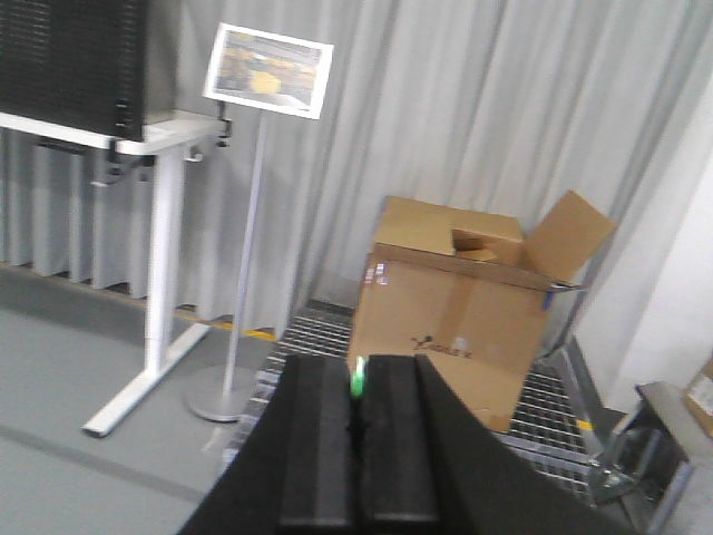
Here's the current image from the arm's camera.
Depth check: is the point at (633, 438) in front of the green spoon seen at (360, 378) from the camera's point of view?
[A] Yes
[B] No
B
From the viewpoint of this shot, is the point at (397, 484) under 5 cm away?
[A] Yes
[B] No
B
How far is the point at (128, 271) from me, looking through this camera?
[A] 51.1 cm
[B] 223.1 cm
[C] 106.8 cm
B
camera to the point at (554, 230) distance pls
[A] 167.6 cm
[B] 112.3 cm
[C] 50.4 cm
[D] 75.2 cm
A
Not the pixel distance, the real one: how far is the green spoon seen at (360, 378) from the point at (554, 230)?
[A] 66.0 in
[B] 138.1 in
A
